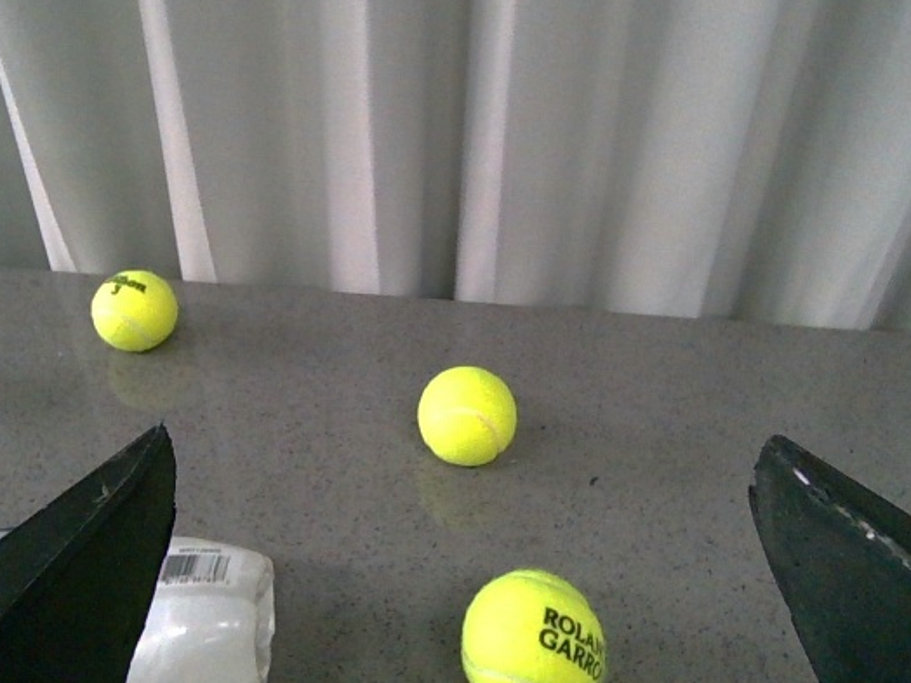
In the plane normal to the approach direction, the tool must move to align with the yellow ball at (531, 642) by 51 mm right and 214 mm down.
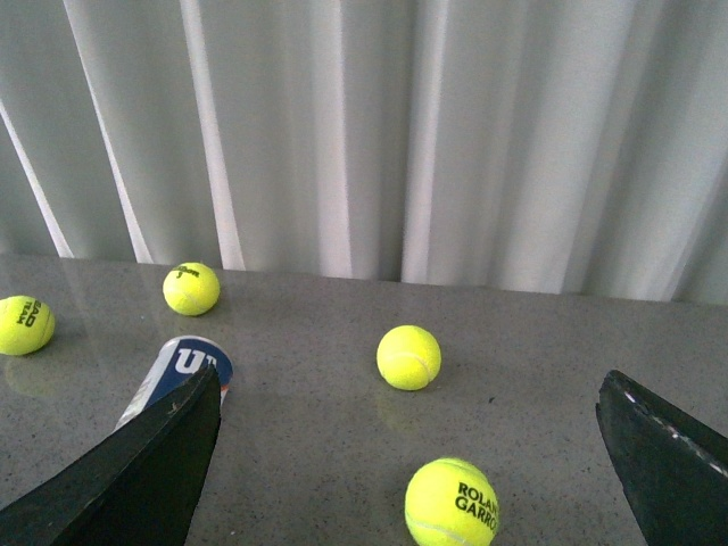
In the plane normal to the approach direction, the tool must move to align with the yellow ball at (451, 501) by 50 mm right and 214 mm down.
